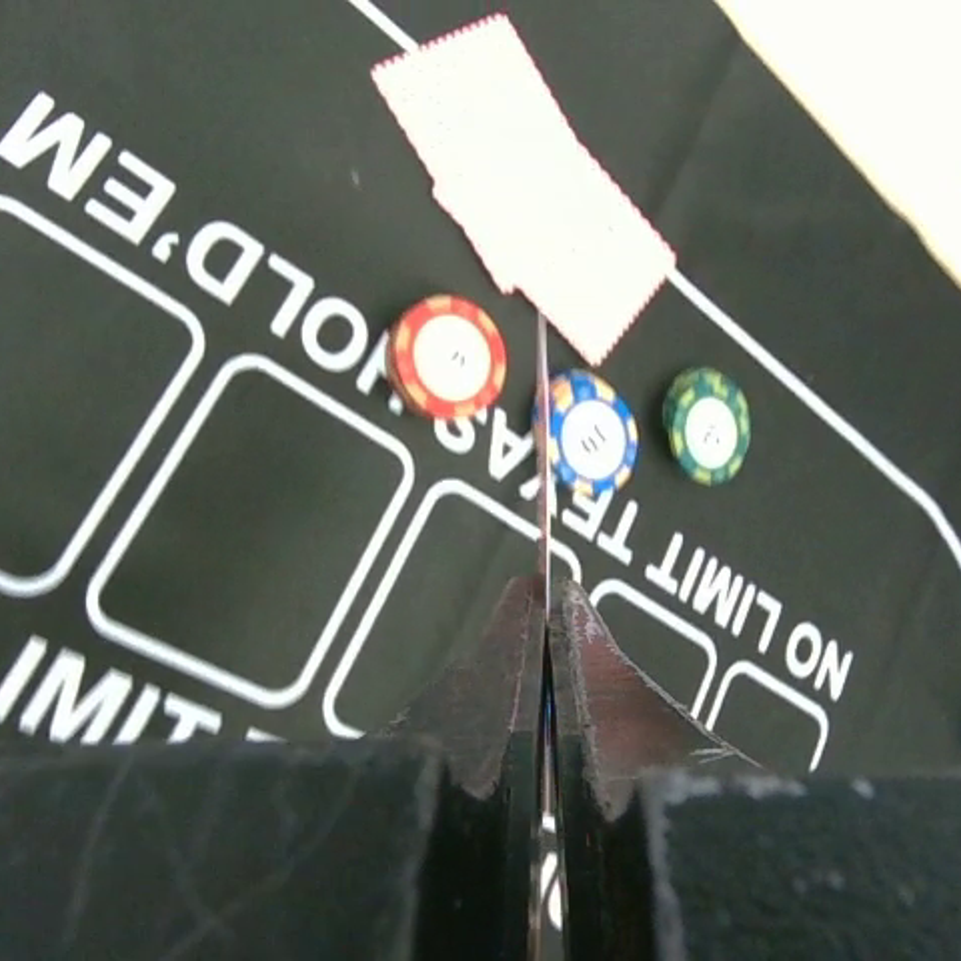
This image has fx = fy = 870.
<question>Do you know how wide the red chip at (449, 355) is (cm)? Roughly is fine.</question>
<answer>4 cm.</answer>
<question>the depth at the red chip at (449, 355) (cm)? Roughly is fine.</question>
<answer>29 cm.</answer>
